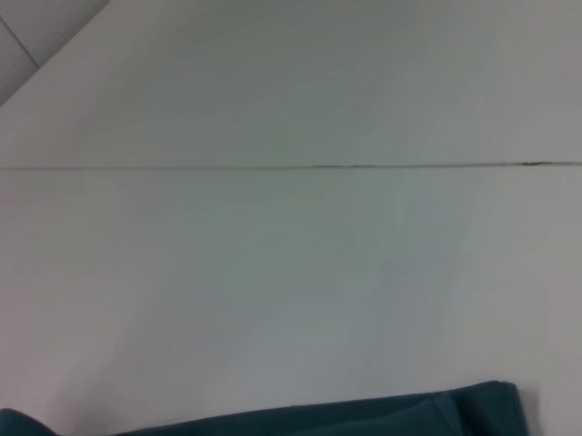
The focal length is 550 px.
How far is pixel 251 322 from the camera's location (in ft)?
1.055

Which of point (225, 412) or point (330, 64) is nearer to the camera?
point (225, 412)

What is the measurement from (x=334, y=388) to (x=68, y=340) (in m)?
0.200

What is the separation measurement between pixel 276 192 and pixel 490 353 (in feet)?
0.641

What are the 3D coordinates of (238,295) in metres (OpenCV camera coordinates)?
(-0.036, 0.047, 0.341)

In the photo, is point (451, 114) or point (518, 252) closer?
point (518, 252)

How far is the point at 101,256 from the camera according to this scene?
428mm

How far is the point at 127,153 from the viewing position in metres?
0.531

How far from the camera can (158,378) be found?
31.8cm

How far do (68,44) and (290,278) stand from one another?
689mm

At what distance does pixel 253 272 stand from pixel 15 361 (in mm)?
180

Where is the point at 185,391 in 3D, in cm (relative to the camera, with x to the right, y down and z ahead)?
(-6.1, 9.4, 30.4)

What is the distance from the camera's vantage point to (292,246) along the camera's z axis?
1.159 ft

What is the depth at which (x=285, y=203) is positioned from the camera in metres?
0.386

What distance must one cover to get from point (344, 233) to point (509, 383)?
0.449 ft

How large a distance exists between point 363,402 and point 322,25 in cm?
41.2

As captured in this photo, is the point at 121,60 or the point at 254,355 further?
the point at 121,60

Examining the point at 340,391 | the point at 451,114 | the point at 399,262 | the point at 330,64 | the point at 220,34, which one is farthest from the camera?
the point at 220,34

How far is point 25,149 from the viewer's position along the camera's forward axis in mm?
636

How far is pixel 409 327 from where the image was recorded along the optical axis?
0.280 metres

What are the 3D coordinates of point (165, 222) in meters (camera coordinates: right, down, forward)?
(-0.101, 0.002, 0.425)

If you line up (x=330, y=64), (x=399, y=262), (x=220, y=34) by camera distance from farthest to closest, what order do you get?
1. (x=220, y=34)
2. (x=330, y=64)
3. (x=399, y=262)

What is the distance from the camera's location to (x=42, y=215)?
51.1cm
